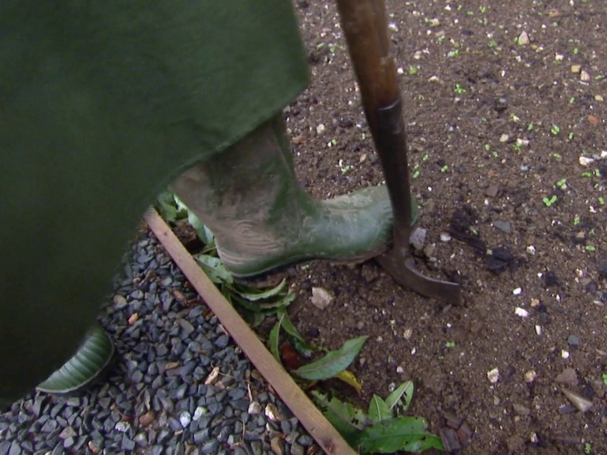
Operator: camera to the muddy rubber boot at (x=278, y=209) distance pls
Use a full sentence.
Robot: The z-distance from the camera to the muddy rubber boot at (x=278, y=209) is 91.6 cm.
